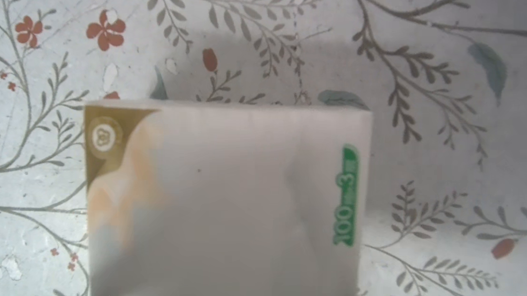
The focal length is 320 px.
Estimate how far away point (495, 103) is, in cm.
14.3
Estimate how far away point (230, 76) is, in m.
0.146
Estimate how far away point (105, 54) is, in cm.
14.7
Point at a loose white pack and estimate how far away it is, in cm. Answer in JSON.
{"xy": [228, 206], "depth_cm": 9.1}
